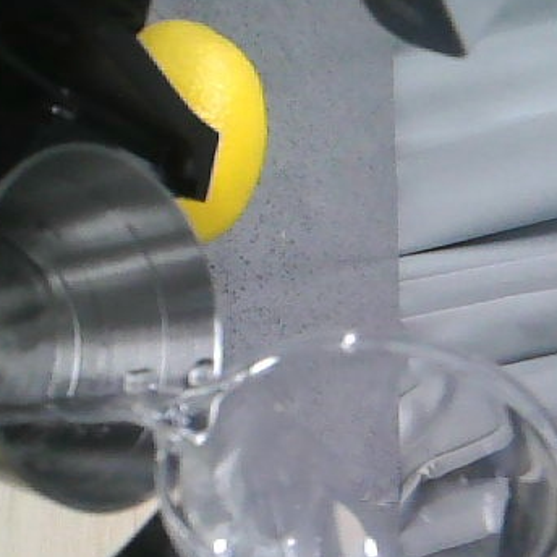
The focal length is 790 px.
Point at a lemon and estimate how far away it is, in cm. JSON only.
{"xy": [204, 65], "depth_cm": 27.2}
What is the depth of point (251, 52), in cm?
46.7
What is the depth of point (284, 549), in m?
0.118
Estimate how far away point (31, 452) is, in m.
0.104
